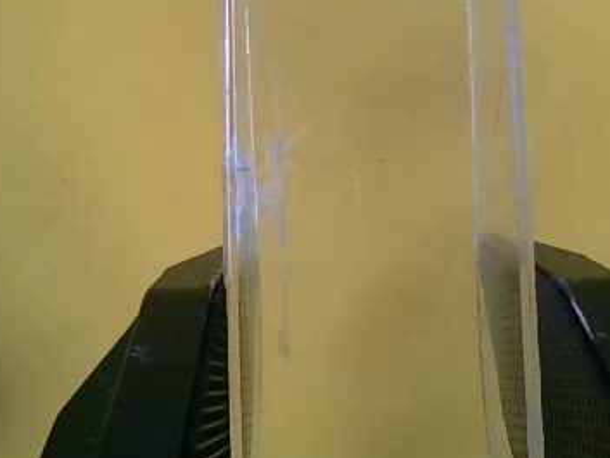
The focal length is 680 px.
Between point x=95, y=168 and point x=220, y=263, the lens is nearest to point x=220, y=263.
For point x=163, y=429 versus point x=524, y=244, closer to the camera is point x=163, y=429.
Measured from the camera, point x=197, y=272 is 82 mm away.
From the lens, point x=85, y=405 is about 65 mm away.
